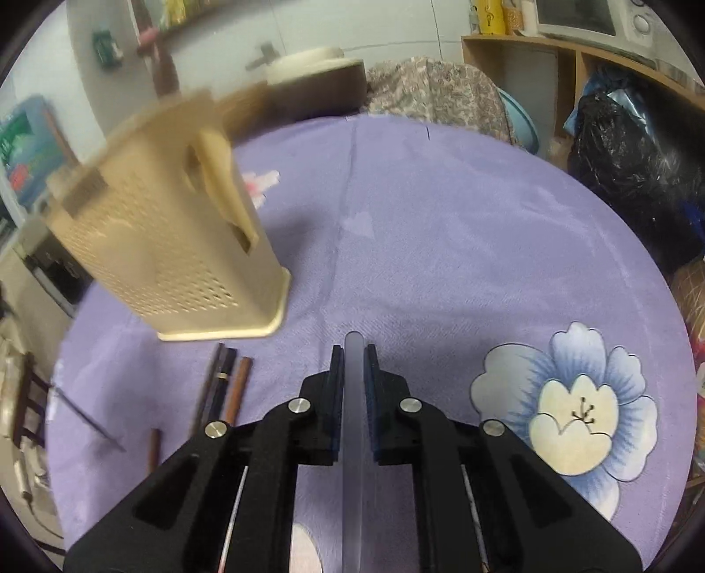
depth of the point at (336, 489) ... 4.2in
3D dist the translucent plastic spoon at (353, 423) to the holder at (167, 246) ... 5.0in
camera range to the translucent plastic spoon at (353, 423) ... 4.5in
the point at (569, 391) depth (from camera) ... 4.2in
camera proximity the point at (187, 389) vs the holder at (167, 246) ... the holder at (167, 246)
